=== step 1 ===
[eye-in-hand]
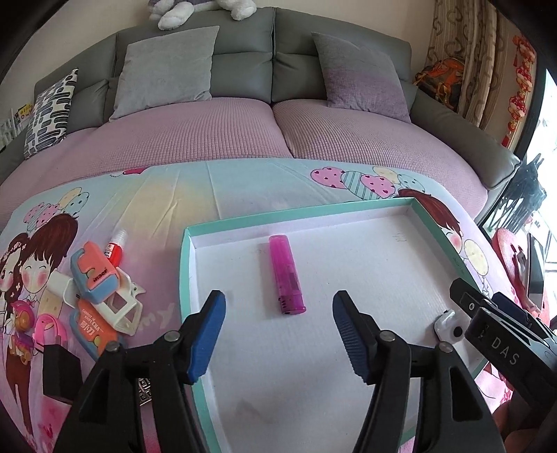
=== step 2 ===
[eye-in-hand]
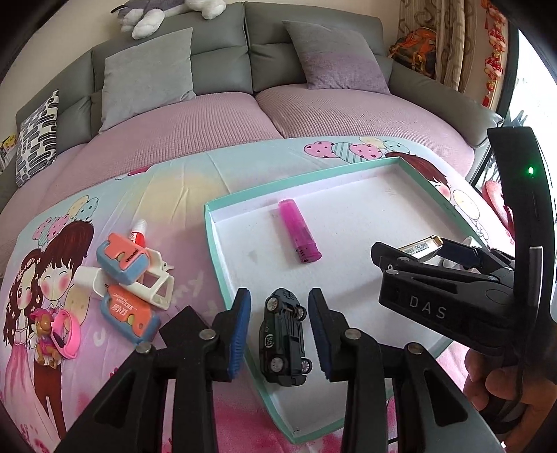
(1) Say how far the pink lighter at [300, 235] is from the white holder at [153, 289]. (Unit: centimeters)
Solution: 14.7 cm
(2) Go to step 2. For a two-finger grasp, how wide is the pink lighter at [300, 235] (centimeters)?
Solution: 2.1 cm
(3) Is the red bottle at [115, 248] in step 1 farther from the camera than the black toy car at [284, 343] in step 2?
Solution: yes
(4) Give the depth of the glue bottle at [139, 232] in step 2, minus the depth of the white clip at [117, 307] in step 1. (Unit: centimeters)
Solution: 7.7 cm
